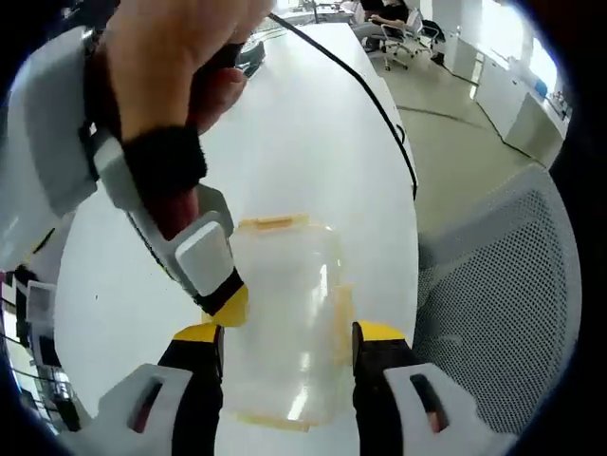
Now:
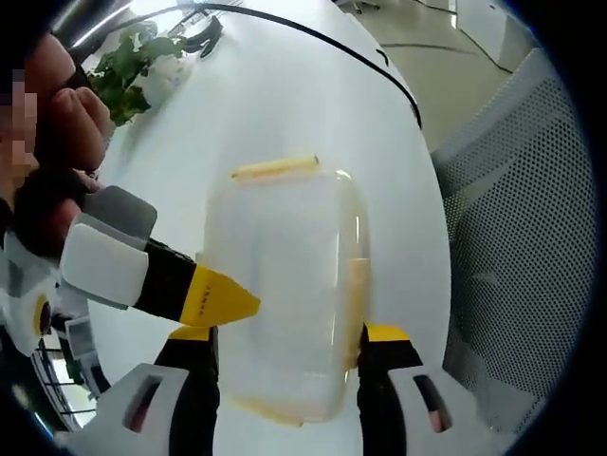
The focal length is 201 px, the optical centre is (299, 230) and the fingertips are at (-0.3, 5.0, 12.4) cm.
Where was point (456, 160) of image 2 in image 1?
[438, 242]
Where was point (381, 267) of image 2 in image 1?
[359, 311]
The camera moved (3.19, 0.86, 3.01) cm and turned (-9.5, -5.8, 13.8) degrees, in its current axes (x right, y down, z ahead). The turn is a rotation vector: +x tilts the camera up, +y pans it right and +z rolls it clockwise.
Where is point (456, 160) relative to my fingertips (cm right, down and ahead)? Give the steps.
Same point in image 1: (438, 242)
Lens distortion: too large to triangulate
Depth by eye ≈ 13.4 cm
Right of the camera ≈ 14.5 cm
Down from the camera ≈ -6.5 cm
Offset = (right, down, depth) - fingertips = (14.5, -6.5, 13.4) - (-0.3, 5.0, 12.4) = (14.8, -11.5, 1.0) cm
Between the fingers? no
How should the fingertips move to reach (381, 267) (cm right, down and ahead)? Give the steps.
Same point in image 1: (359, 311)
Lens distortion: too large to triangulate
Depth by eye ≈ 16.0 cm
Right of the camera ≈ 7.1 cm
Down from the camera ≈ 3.1 cm
Offset = (right, down, depth) - fingertips = (7.1, 3.1, 16.0) - (-0.3, 5.0, 12.4) = (7.4, -1.9, 3.6) cm
Between the fingers? no
